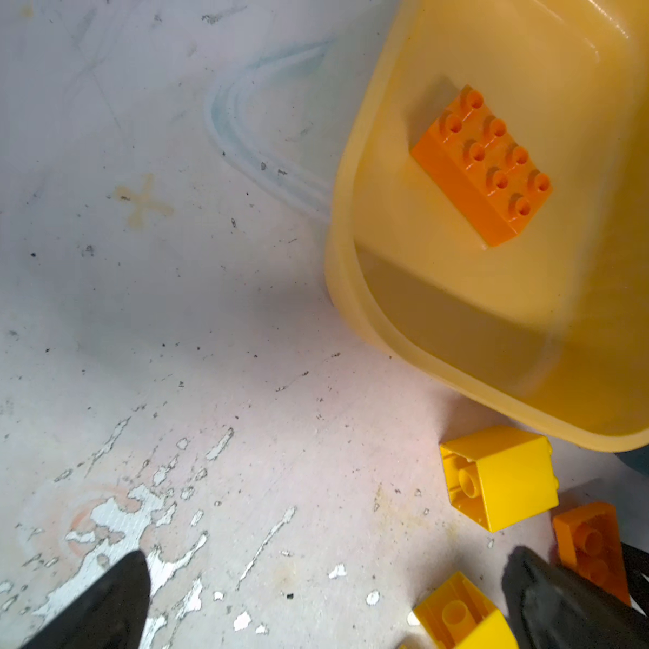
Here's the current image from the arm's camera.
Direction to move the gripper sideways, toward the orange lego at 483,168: right.
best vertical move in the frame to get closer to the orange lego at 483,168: up
